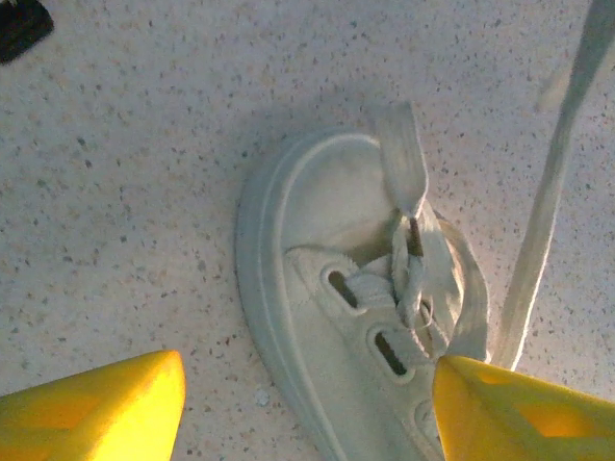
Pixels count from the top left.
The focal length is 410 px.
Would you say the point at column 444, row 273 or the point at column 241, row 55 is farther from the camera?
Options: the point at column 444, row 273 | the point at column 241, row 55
the point at column 241, row 55
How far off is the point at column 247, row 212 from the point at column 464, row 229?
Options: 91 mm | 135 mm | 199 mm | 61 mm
135 mm
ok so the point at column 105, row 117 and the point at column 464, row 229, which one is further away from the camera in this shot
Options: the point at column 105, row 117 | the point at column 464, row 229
the point at column 464, row 229
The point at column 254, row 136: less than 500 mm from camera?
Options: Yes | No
Yes
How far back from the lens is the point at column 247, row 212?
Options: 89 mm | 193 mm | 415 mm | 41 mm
193 mm
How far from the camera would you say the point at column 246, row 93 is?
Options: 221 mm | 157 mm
221 mm
